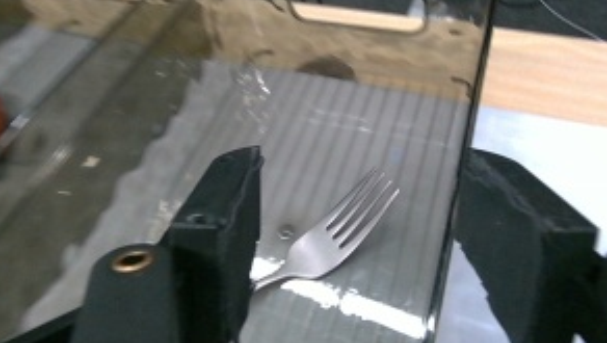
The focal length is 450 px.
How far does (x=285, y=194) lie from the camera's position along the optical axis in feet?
0.804

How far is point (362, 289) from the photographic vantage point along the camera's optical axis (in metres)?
0.209

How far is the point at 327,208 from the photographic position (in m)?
0.236

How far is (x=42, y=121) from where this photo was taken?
0.205 m

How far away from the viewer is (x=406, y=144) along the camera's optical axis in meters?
0.252

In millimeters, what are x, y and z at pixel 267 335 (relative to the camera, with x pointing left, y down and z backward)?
(16, 73, -205)

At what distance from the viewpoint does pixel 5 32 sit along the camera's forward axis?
13.57 inches

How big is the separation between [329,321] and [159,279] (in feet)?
0.503

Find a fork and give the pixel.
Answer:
[333,233]

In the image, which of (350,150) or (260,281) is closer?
(260,281)

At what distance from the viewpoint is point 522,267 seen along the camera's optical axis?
0.242 ft

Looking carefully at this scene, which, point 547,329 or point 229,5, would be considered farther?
point 229,5

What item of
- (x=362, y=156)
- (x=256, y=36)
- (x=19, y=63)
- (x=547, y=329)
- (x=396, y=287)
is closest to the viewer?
(x=547, y=329)

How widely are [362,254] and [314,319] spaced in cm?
3.7

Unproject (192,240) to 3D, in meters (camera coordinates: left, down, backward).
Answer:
(0.017, 0.010, -0.070)

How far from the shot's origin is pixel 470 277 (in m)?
0.203

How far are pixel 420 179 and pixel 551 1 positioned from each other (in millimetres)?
1353

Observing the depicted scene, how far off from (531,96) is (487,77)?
0.029 meters
